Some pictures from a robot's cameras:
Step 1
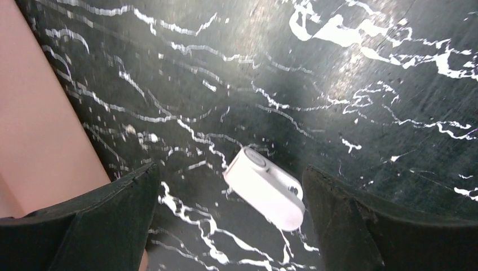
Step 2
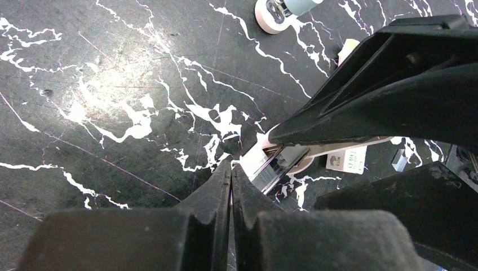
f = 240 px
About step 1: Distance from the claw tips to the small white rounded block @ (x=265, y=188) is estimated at 3.7 centimeters.
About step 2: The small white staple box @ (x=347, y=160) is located 9.7 centimeters from the end effector's fingertips.
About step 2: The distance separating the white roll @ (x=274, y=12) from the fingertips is 10.8 centimeters.
